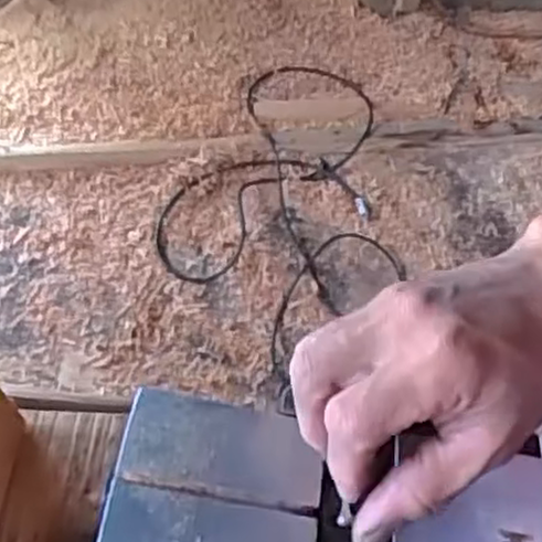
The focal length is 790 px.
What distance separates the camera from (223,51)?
5.651 feet

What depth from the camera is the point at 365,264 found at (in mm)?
1534

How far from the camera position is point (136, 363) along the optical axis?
143.6 centimetres

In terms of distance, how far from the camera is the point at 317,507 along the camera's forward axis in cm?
34.7

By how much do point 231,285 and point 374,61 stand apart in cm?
63.5

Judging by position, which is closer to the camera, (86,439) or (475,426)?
(475,426)

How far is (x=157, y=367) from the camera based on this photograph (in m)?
1.436

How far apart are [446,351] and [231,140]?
1.381m

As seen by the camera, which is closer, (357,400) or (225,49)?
(357,400)

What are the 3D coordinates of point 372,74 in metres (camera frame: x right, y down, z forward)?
(0.230, -0.445, 1.735)

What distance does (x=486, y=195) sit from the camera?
1598 millimetres

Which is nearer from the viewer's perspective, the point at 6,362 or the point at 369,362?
the point at 369,362

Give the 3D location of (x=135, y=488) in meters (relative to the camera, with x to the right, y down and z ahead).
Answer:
(-0.053, 0.085, 0.333)

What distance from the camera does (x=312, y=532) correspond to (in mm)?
341

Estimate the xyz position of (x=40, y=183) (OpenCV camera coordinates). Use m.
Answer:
(-0.468, -0.181, 1.625)

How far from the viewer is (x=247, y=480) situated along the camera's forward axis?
0.346 metres

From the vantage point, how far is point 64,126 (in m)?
1.699

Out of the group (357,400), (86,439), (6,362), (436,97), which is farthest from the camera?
(436,97)

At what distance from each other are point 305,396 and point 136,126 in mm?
1444

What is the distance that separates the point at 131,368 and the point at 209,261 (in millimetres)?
248

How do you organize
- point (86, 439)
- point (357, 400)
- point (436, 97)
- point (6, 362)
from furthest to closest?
point (436, 97)
point (6, 362)
point (86, 439)
point (357, 400)

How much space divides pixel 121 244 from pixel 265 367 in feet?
1.233

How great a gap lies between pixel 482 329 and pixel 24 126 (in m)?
1.548
